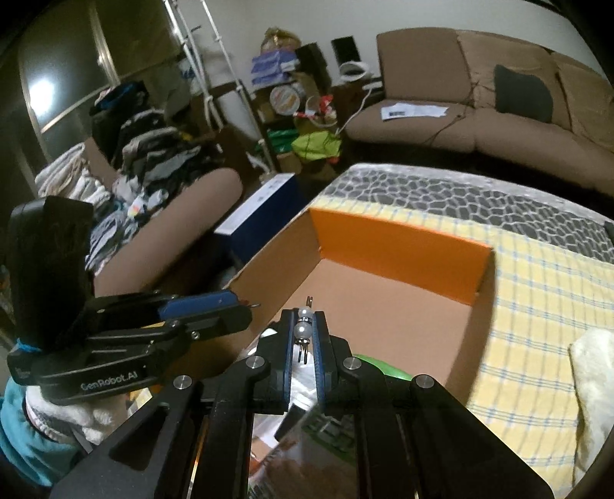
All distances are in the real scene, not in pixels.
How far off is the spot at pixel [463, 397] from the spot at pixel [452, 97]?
1442 mm.

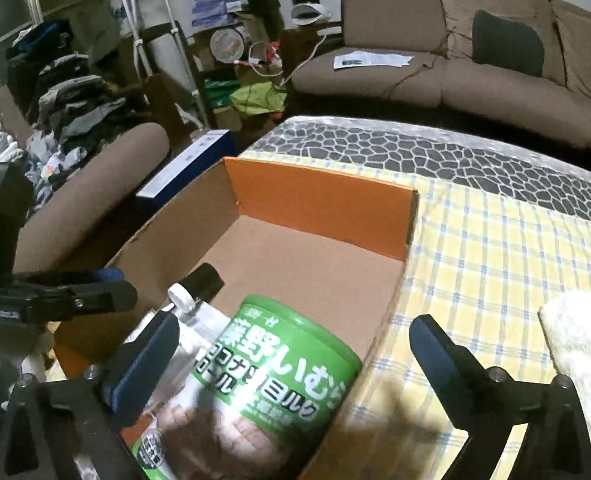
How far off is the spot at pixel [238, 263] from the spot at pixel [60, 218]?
633 mm.

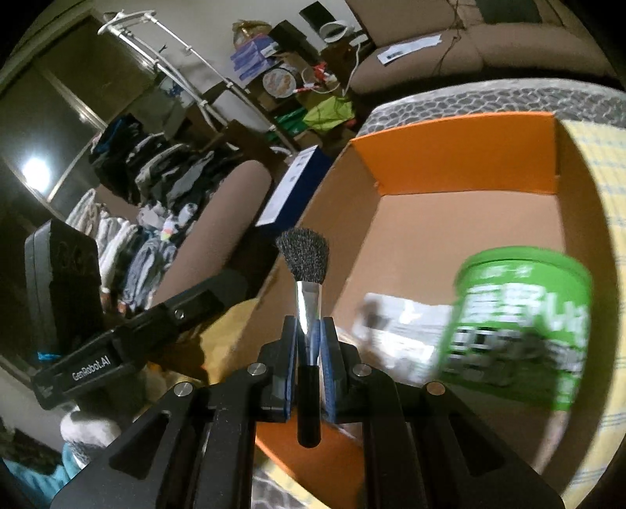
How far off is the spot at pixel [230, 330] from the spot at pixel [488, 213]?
644 mm.

